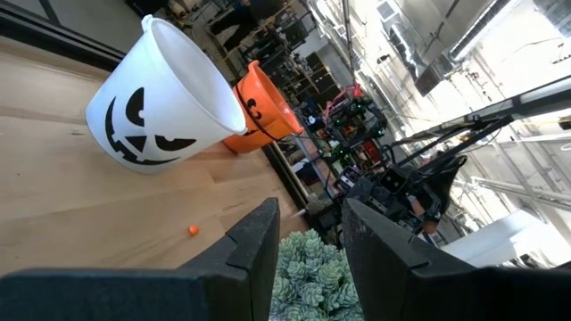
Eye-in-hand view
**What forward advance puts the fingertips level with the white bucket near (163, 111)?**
173 mm

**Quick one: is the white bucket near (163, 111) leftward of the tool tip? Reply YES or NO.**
YES

